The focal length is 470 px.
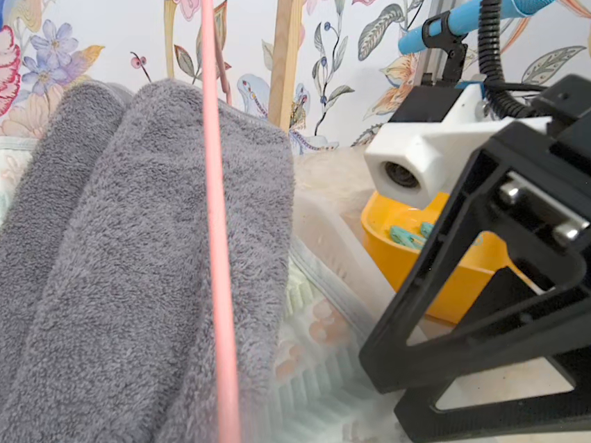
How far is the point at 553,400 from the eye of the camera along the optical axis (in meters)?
0.173

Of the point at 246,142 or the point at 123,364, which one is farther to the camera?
the point at 246,142

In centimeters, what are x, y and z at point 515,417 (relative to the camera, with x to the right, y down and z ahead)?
(7.6, 6.5, 17.3)

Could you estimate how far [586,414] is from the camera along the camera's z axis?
167mm

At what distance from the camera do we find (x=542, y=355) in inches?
5.42

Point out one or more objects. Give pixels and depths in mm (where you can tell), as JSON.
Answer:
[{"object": "pink wire hanger", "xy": [216, 197]}, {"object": "grey towel", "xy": [91, 305], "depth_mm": 181}]

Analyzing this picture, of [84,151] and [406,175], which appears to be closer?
[406,175]

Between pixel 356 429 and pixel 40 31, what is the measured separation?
19.91 inches

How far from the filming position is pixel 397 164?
0.765ft

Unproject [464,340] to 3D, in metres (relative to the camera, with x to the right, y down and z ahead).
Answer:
(0.048, 0.033, 0.144)

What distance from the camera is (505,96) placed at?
214 millimetres

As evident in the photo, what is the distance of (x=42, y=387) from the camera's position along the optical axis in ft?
0.500

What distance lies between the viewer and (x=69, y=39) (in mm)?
515

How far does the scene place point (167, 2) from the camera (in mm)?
570

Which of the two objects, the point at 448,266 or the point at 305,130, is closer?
the point at 448,266

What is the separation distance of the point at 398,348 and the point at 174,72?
54.3 cm

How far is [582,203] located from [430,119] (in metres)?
0.094

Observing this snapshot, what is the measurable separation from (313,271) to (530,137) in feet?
0.497
